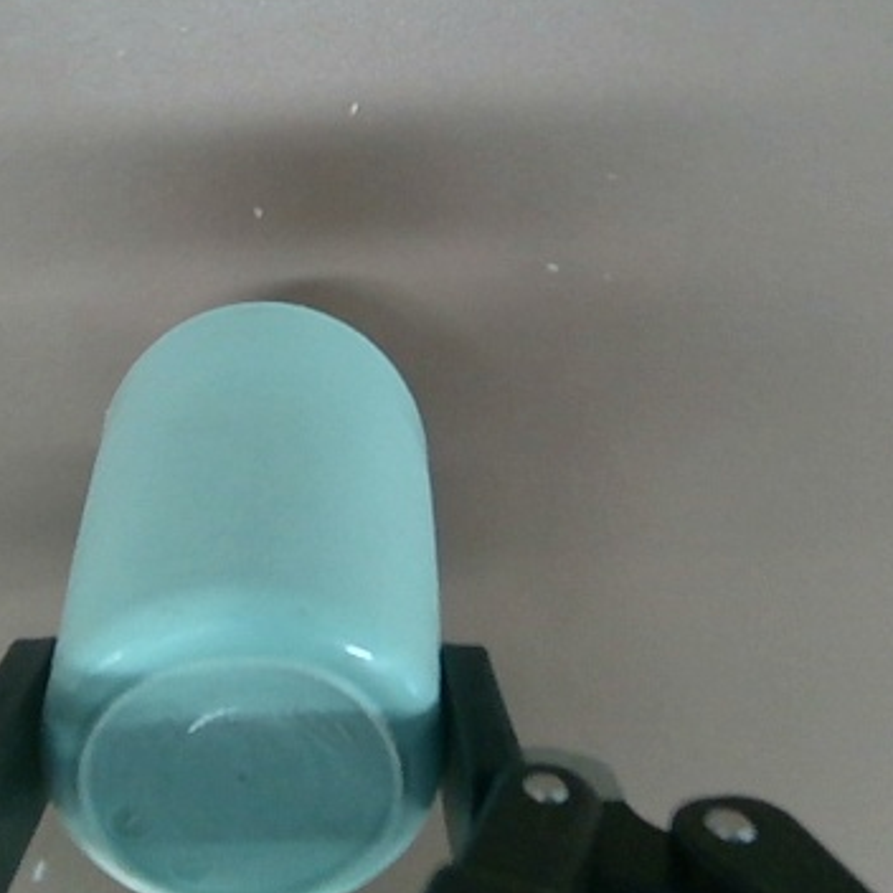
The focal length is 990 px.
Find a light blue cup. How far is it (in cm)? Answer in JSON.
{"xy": [244, 681], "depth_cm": 12.9}
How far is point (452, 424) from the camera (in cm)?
26.4
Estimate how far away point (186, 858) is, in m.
0.14
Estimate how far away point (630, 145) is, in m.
0.24
